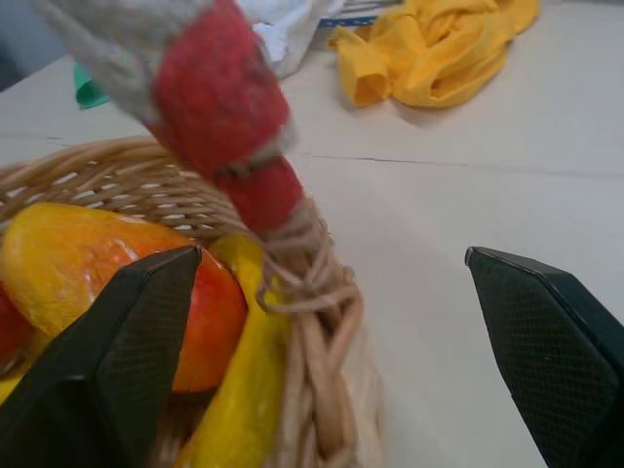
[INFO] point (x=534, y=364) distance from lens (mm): 72
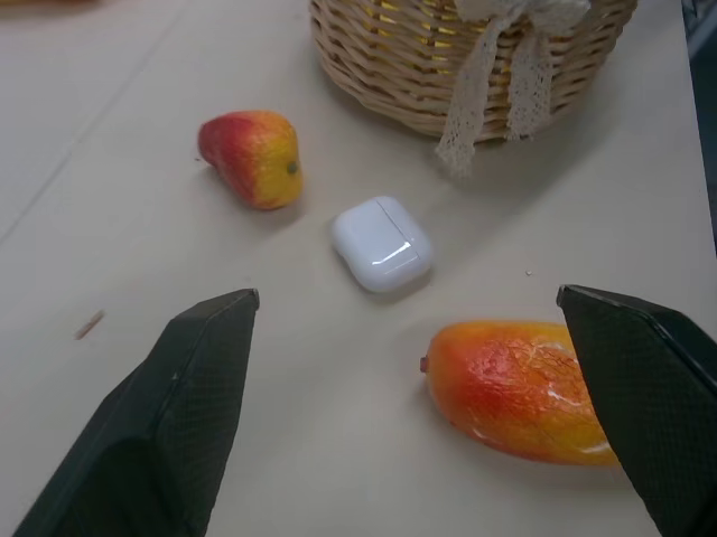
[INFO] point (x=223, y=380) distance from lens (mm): 77
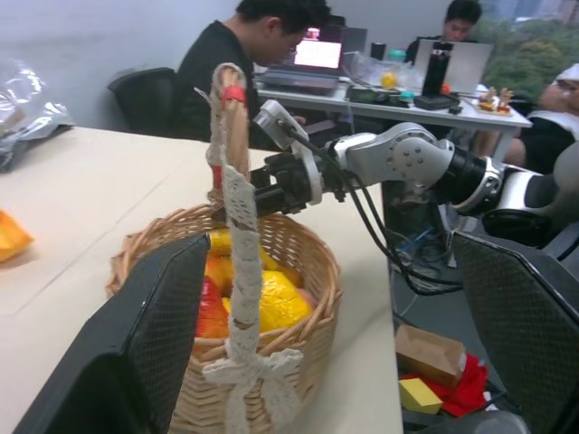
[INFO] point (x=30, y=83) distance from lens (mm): 649
